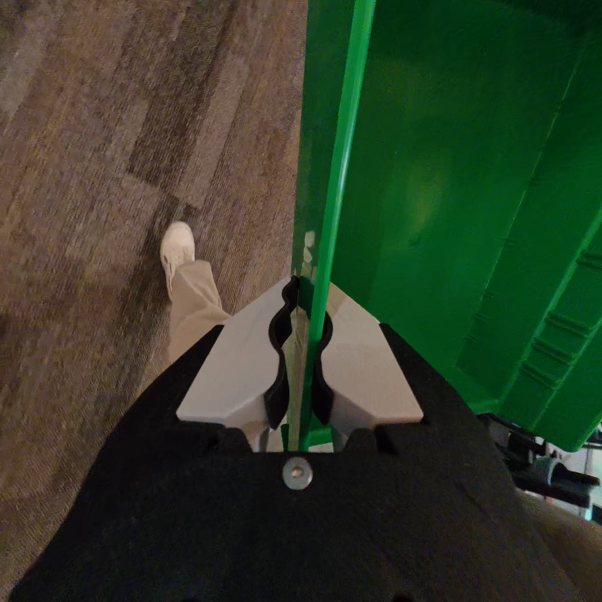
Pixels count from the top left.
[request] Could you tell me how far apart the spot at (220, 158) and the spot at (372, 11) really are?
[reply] My estimate is 111.1 centimeters.
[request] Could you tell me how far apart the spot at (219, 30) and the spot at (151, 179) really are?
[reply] My estimate is 65.6 centimeters.
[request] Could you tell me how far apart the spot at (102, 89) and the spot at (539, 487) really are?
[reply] My estimate is 170.3 centimeters.
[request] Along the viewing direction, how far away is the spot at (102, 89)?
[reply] 77.0 centimeters, roughly.
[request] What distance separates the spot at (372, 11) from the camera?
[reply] Looks like 6.3 centimeters.
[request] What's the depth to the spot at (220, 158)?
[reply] The spot at (220, 158) sits about 100.2 centimeters away.
